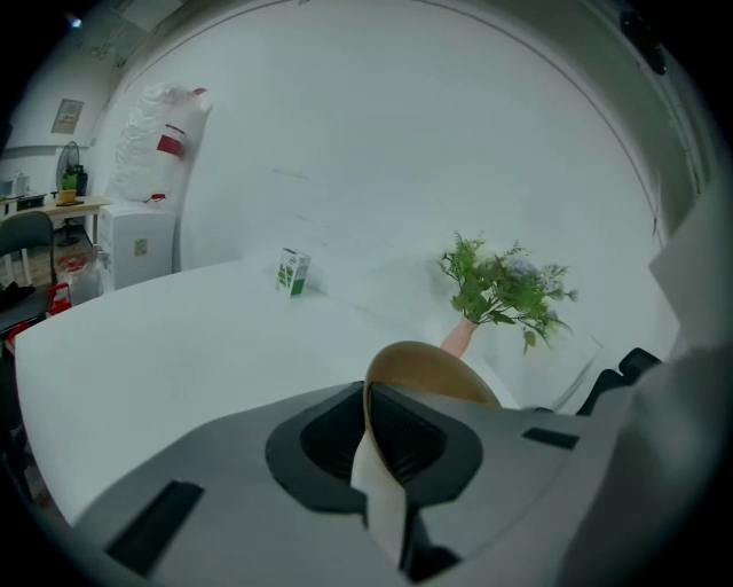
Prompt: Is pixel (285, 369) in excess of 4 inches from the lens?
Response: Yes.

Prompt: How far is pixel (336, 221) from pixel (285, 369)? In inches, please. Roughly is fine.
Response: 15

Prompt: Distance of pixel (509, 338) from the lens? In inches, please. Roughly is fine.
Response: 20

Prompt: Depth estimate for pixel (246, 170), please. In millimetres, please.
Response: 422

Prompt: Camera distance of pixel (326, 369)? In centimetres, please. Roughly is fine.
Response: 25

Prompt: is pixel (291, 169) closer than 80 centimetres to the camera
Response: Yes.

